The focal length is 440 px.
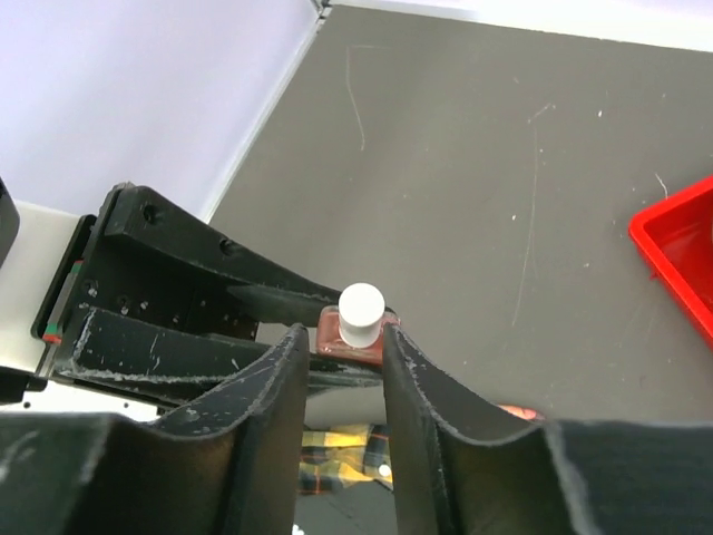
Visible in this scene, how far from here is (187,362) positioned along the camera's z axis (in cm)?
15.8

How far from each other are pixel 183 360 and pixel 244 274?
42mm

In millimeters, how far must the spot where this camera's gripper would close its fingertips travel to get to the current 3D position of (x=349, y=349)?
27

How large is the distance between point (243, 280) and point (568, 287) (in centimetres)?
49.2

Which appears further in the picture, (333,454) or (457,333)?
(457,333)

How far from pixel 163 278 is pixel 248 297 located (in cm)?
3.6

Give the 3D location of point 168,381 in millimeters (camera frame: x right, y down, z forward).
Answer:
(-66, 39, 154)

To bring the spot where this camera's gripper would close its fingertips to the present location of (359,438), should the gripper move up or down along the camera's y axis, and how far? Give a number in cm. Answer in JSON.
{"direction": "down", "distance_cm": 18.5}

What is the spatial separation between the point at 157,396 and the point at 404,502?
120 millimetres

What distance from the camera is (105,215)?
0.520 ft

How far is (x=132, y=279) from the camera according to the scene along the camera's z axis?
0.17 metres

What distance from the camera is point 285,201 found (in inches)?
30.86

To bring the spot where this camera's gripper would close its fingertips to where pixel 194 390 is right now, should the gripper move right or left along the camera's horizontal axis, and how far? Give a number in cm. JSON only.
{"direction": "left", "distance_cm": 5.8}

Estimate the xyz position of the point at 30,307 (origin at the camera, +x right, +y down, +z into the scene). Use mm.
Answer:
(-111, 12, 147)

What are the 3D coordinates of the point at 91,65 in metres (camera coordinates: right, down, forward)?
(-0.400, -0.312, 0.653)

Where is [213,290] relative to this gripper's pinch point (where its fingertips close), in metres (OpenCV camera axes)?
(-0.059, -0.012, 0.044)

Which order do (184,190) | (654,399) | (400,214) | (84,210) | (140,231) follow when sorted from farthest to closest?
(184,190) → (84,210) → (400,214) → (654,399) → (140,231)

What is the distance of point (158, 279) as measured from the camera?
0.576ft

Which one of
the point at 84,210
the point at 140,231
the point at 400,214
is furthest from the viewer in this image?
the point at 84,210

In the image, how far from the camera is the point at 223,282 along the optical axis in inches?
7.20

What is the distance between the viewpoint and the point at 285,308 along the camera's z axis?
0.652 ft

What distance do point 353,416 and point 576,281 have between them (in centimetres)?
34.9

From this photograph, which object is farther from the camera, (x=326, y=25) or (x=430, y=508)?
(x=326, y=25)

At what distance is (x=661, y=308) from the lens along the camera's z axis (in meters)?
0.51

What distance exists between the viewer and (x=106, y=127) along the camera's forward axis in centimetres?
70.3

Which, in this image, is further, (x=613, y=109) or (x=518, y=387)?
(x=613, y=109)

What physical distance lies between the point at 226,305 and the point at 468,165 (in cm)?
53.9
